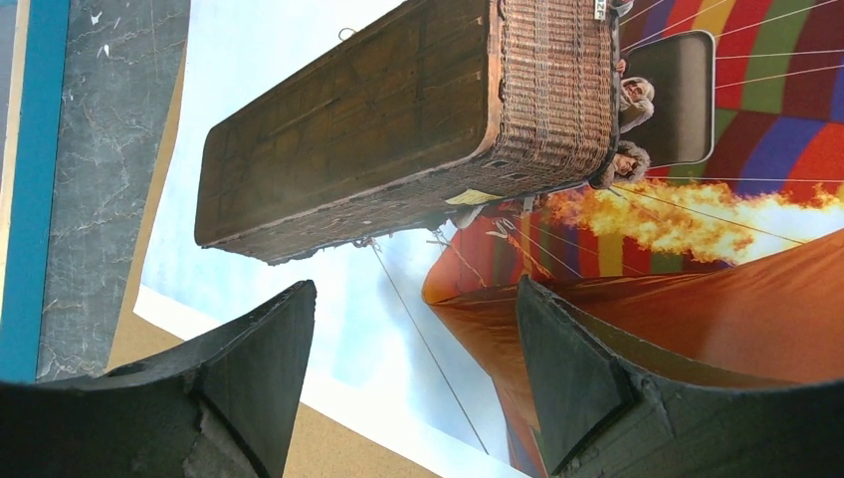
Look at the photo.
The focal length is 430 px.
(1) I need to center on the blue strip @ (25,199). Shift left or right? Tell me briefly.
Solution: To reach the blue strip @ (25,199), the hand has to go left.
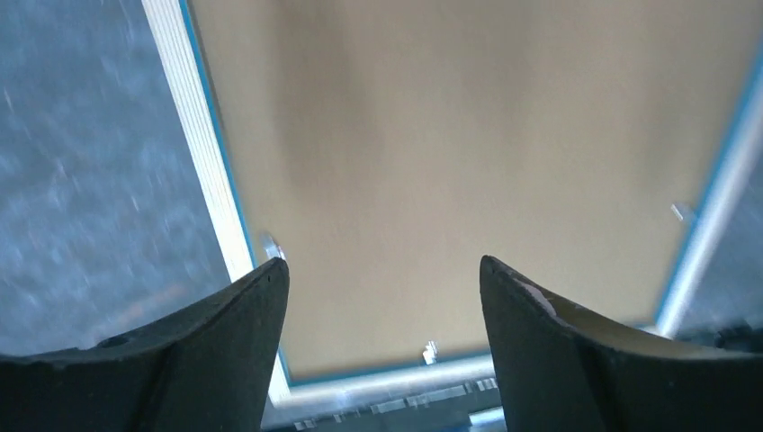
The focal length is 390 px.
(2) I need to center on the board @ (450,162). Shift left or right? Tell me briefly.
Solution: To reach the board @ (450,162), the hand has to go right.
